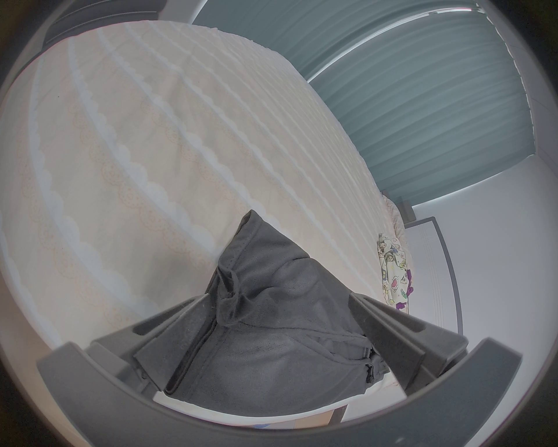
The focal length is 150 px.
- farther from viewpoint the surface at column 158, row 240 vs the surface at column 395, row 264: The surface at column 395, row 264
- the surface at column 343, row 318 distance from viewpoint: 21.3cm
- the surface at column 173, row 255 to the surface at column 228, row 327 dist: 7.9cm
- range to the surface at column 206, row 351: 9.1cm
- foreground pick, the surface at column 228, row 327 vs the surface at column 357, row 218: The surface at column 228, row 327
- the surface at column 173, row 255 distance from lens: 11.0cm
